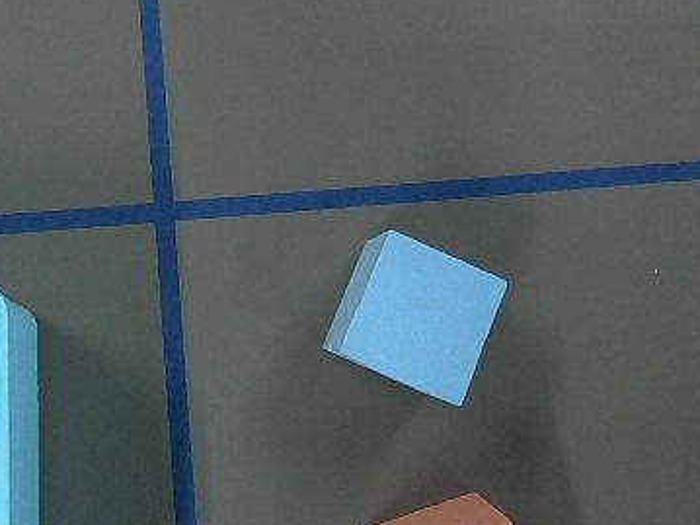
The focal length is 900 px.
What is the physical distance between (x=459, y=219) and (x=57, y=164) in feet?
0.677

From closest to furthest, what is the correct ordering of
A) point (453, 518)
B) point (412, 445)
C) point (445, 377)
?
point (445, 377) < point (453, 518) < point (412, 445)

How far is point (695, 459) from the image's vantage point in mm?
481

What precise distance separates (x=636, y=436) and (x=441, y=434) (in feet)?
0.329

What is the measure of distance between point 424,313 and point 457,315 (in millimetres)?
15

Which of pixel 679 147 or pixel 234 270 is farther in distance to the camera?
pixel 679 147

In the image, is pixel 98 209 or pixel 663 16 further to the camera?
pixel 663 16

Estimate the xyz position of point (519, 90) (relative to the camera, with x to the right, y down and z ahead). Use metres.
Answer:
(0.089, -0.090, 0.478)

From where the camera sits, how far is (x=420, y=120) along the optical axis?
0.470m

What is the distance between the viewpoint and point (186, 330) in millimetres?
449

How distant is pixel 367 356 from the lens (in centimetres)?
40.3

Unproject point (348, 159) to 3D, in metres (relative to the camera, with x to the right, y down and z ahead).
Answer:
(-0.001, -0.053, 0.465)

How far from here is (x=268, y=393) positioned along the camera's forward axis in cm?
45.3

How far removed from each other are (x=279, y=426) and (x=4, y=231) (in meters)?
0.168

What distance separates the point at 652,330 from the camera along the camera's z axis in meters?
0.481

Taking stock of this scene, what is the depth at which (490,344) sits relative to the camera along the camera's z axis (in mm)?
470

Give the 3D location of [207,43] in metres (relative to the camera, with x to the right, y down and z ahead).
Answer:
(-0.073, -0.113, 0.457)

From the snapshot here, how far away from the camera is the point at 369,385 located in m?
0.460

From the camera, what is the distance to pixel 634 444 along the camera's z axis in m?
0.477

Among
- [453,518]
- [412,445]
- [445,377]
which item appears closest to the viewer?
[445,377]

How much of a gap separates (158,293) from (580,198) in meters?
0.223

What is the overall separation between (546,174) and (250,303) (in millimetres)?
168

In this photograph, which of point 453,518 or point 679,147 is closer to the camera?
point 453,518
